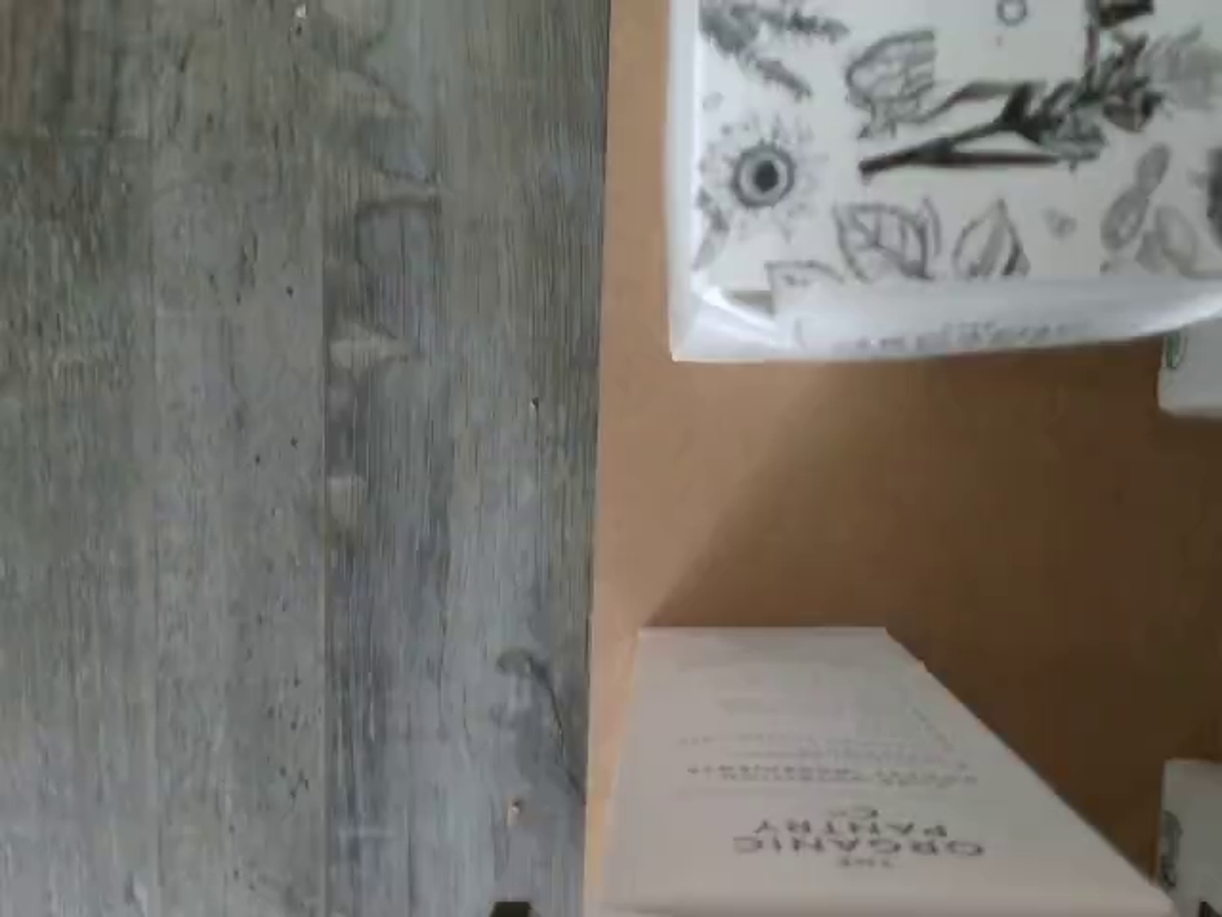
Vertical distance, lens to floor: 37.8 cm
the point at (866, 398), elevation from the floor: 7.5 cm
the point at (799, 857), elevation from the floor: 24.1 cm
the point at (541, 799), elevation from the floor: 0.0 cm
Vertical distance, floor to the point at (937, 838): 23.5 cm
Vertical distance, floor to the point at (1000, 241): 26.0 cm
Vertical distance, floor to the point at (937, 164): 25.9 cm
